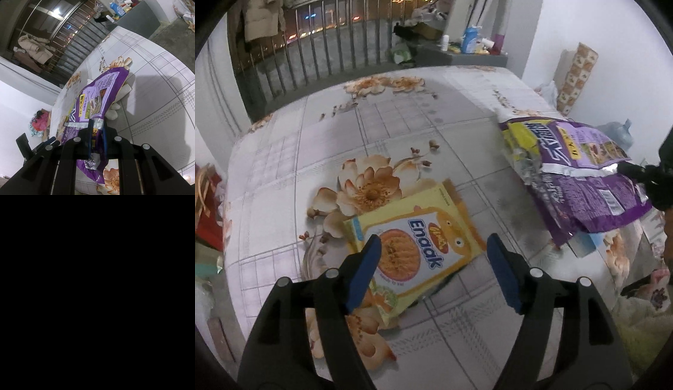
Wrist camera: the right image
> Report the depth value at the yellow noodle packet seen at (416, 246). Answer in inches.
I'd estimate 5.5 in.
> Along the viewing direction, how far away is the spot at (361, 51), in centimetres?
Estimated at 154.4 cm.
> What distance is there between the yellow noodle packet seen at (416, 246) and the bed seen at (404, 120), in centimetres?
My estimate is 18.3 cm.
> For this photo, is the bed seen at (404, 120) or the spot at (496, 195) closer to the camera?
The spot at (496, 195), I think.
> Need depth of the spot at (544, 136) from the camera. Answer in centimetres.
17.8 cm or so.
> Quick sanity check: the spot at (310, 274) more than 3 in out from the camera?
Yep.
